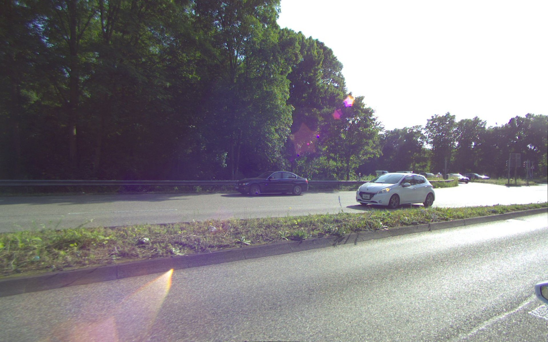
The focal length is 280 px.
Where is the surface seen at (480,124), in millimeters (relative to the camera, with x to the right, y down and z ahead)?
(46637, -10696, 64236)

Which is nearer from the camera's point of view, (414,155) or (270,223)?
(270,223)

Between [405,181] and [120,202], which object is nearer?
[120,202]

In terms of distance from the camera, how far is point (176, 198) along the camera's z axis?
12.3 meters

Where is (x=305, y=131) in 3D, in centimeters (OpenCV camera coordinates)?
(377, -506, 3565)

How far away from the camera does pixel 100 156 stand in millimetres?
19720

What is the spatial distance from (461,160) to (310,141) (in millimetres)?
52087

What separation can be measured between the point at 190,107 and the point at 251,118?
432cm

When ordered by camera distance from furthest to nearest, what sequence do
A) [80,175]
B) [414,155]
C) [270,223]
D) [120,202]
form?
[414,155]
[80,175]
[120,202]
[270,223]

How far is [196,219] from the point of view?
737 cm

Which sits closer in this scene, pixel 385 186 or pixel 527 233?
pixel 527 233

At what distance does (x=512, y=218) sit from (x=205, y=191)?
14.4m

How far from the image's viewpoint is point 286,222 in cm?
657

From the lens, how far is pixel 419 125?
73753 mm

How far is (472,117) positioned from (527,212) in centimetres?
6715

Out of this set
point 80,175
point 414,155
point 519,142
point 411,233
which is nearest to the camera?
point 411,233

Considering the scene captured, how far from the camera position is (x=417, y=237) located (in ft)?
22.4

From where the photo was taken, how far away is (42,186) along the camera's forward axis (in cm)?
1590

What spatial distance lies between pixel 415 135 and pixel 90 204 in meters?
78.7

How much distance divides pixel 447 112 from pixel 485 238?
74.5m

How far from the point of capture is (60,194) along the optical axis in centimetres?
1326

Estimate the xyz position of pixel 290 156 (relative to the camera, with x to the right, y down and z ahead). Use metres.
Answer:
(1.76, -1.94, 34.27)

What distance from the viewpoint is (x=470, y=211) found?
10.2 metres
